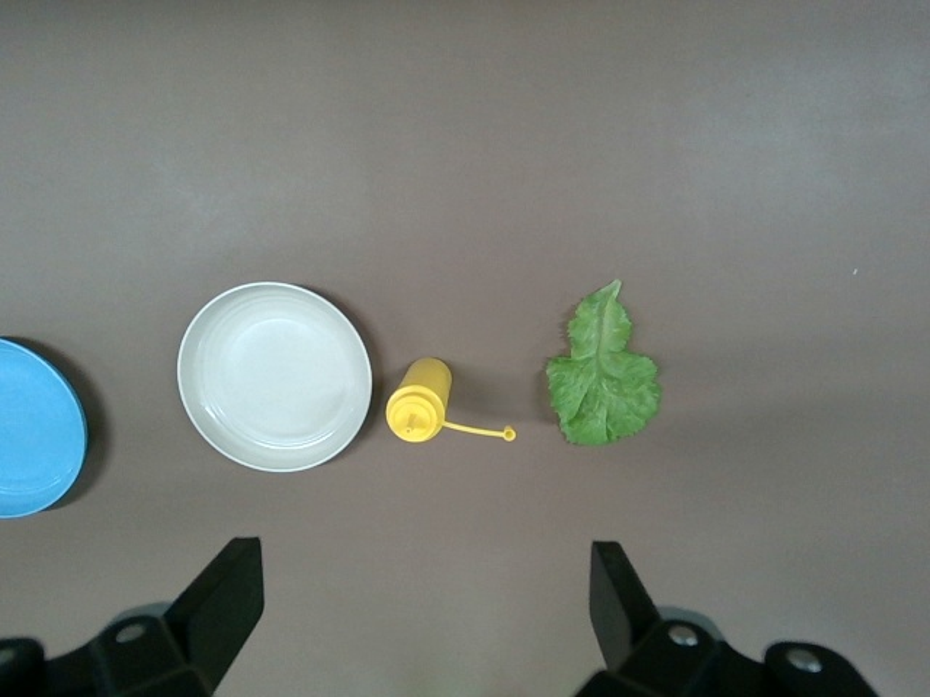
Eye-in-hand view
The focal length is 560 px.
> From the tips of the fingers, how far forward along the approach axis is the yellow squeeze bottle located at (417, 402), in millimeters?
277 mm
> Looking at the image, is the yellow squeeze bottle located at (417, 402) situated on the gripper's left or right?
Left
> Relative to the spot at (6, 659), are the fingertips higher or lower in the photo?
Higher
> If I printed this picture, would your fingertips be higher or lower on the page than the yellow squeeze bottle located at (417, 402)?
Lower
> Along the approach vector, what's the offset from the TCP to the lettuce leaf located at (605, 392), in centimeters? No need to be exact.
41 cm
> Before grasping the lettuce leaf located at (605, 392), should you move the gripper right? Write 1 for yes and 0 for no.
1
